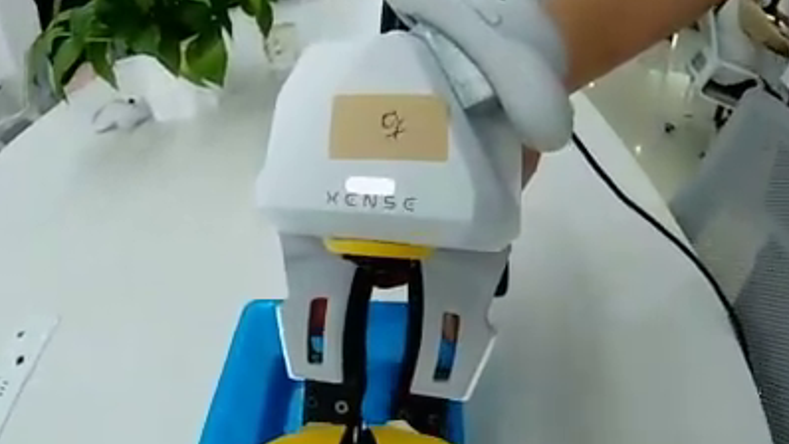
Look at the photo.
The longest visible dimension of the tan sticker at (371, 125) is 2.5 cm.
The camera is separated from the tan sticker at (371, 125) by 8.9 cm.
